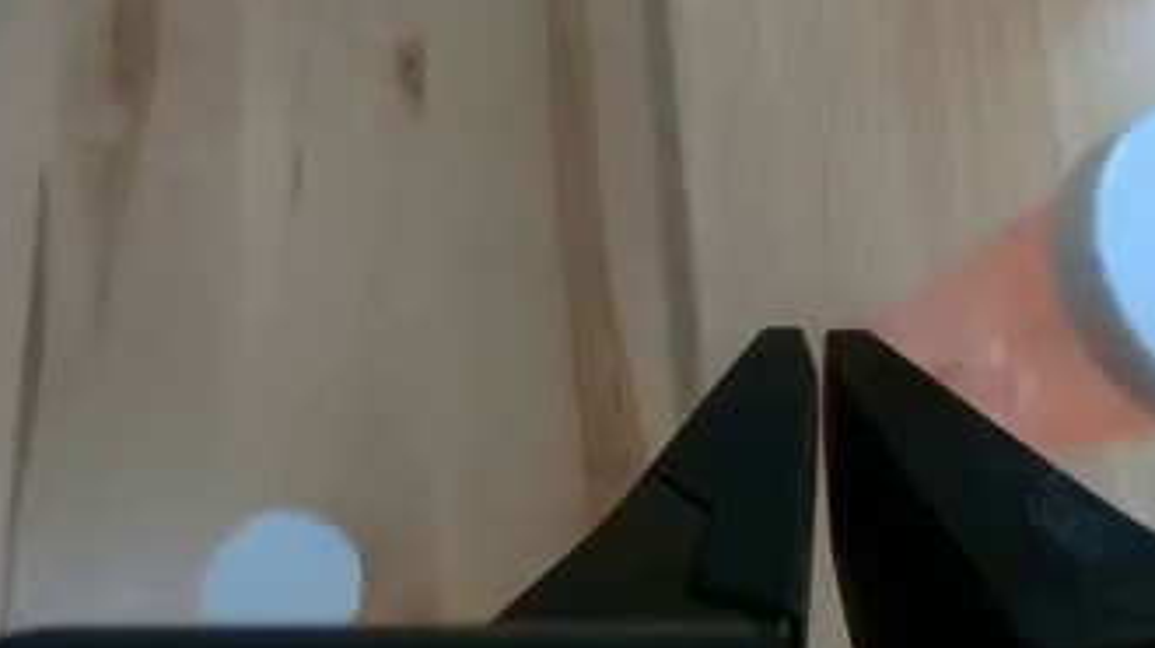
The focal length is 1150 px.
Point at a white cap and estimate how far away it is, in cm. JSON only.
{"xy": [285, 576], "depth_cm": 19.4}
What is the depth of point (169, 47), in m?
0.29
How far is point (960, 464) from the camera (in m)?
0.08
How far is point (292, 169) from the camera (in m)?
0.28
